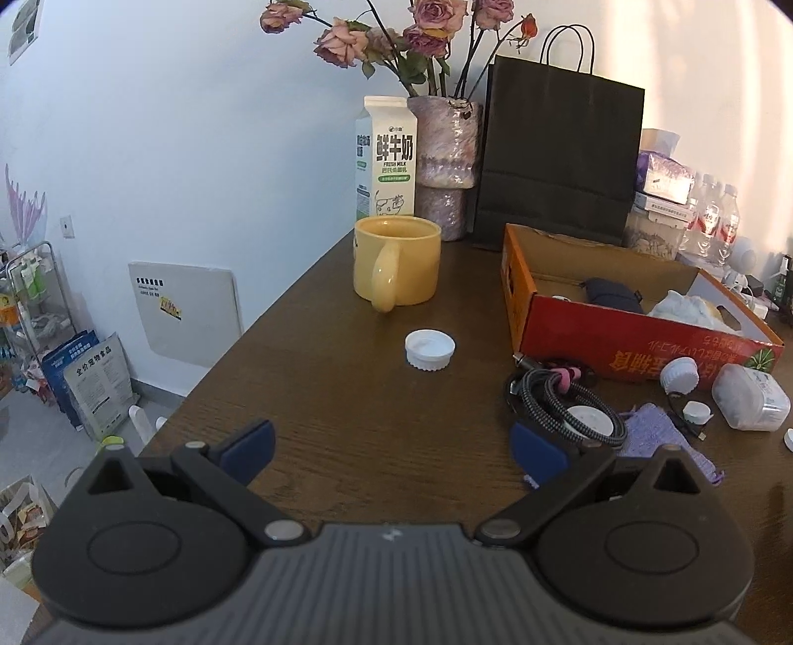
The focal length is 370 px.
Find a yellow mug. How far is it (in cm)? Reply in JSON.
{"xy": [397, 249], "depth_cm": 35.3}
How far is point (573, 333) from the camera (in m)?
0.28
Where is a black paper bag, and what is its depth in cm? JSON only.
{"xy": [563, 133], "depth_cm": 47.8}
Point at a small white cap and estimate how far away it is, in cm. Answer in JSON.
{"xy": [427, 348], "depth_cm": 30.6}
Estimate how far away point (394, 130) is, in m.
0.48
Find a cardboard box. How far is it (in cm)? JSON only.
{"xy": [623, 346], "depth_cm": 27.6}
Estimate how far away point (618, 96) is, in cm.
41.4
